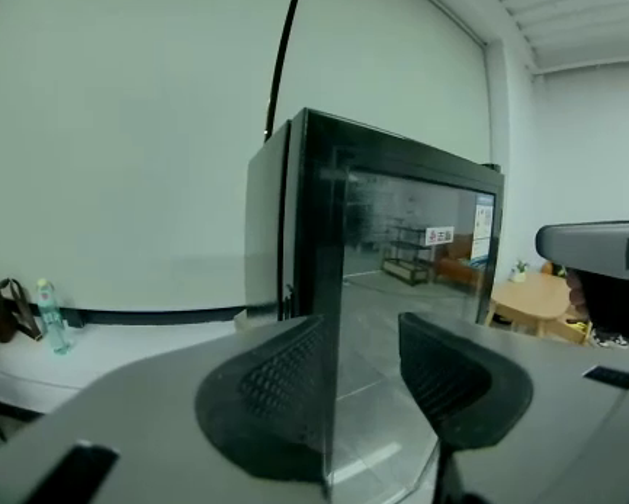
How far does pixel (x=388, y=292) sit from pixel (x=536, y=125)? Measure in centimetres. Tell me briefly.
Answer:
Close to 299.7 centimetres.
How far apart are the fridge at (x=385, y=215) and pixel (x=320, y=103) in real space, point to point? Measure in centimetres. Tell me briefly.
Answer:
About 86.9 centimetres apart.
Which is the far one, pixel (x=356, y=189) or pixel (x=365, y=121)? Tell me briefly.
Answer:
It's pixel (x=365, y=121).
